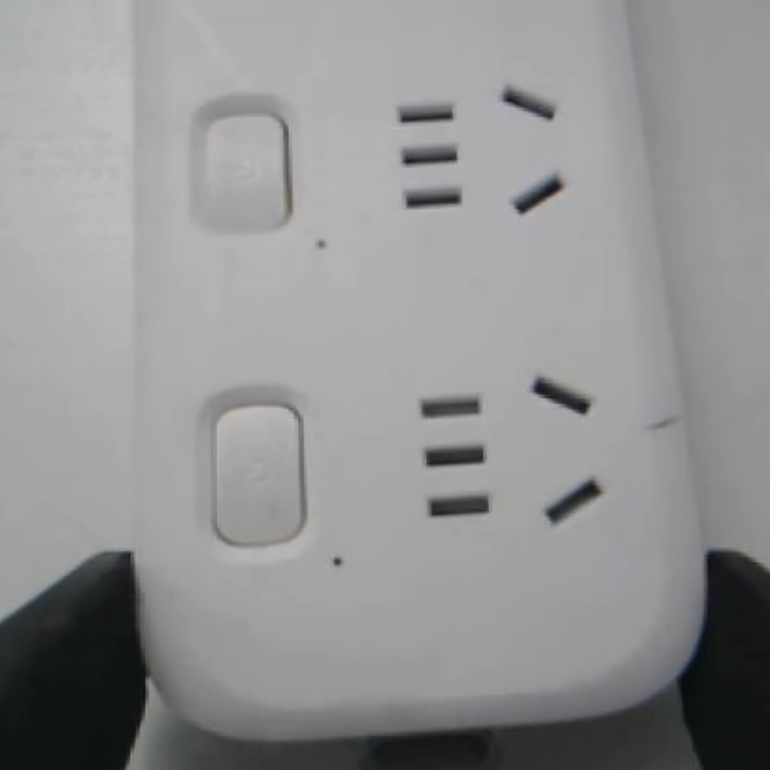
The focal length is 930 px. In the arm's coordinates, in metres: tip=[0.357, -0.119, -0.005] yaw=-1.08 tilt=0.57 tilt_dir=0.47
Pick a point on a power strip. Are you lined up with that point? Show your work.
Power strip: at (419, 519)
Going straight down, the gripper lands at: (426, 658)
Error right in the picture: about -0.001 m
Error up in the picture: about 0.017 m
Picture right, in the arm's axes = (cos(yaw), sin(yaw)) = (cos(-1.08), sin(-1.08)) = (0.471, -0.882)
Picture up, in the arm's axes = (-sin(yaw), cos(yaw)) = (0.882, 0.471)
Move = error right * picture right + error up * picture up = -0.001 * (0.471, -0.882) + 0.017 * (0.882, 0.471) = (0.015, 0.009) m
Goal = tip + move = (0.357, -0.119) + (0.015, 0.009) = (0.372, -0.110) m
Length of the move = sqrt(0.015^2 + 0.009^2) = 0.017 m
Lined up (within 0.02 m)? 0.017 < 0.02, so yes
